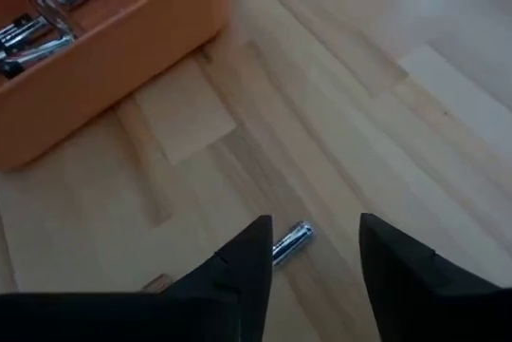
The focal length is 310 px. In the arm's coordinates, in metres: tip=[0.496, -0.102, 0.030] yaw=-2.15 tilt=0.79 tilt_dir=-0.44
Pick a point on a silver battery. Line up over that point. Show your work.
Silver battery: pixel (297, 238)
Spot straight below the gripper: (312, 244)
Error right in the image ≈ -0.007 m
Error up in the image ≈ 0.003 m
Image right, in the arm's axes = (cos(yaw), sin(yaw)) = (cos(-2.15), sin(-2.15)) = (-0.547, -0.837)
Image up, in the arm's axes = (-sin(yaw), cos(yaw)) = (0.837, -0.547)
Move = error right × image right + error up × image up = -0.007 × (-0.547, -0.837) + 0.003 × (0.837, -0.547) = (0.006, 0.004) m
New position = tip + move = (0.496, -0.102) + (0.006, 0.004) = (0.502, -0.098) m
Length of the move = √(0.006² + 0.004²) = 0.007 m
Already lined up (within 0.02 m)? 0.007 < 0.02, so yes
